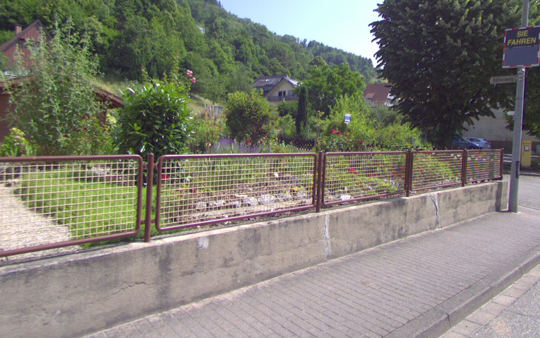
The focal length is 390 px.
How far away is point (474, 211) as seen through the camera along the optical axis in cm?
731

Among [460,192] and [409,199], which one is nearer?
[409,199]

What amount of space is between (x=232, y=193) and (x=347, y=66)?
57.6m

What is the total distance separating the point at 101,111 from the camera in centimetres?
808

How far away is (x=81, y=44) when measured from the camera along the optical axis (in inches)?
301

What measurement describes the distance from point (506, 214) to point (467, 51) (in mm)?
10476

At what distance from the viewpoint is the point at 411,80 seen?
19.9 meters

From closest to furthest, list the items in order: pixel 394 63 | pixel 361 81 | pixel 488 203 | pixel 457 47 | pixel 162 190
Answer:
pixel 162 190 < pixel 488 203 < pixel 457 47 < pixel 394 63 < pixel 361 81

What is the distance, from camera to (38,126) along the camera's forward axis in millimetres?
7335

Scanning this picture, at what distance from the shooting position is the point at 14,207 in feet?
15.0

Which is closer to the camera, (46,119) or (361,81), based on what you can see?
(46,119)

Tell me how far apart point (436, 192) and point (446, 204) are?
17.4 inches

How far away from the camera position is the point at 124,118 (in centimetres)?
569

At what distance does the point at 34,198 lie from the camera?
4626mm

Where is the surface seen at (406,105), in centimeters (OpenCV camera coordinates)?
(697, -318, 1988)

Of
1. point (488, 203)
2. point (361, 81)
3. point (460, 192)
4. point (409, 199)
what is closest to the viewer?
point (409, 199)

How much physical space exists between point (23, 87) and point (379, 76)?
18.3 metres

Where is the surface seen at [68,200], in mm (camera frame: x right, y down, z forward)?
(-2194, 322, 4164)

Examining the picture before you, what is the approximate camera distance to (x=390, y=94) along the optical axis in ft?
66.7

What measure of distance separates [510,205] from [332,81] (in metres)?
53.9

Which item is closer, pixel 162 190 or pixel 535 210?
pixel 162 190

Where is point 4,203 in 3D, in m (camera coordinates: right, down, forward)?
(-3.34, 0.42, 4.78)

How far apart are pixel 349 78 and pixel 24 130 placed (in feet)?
182
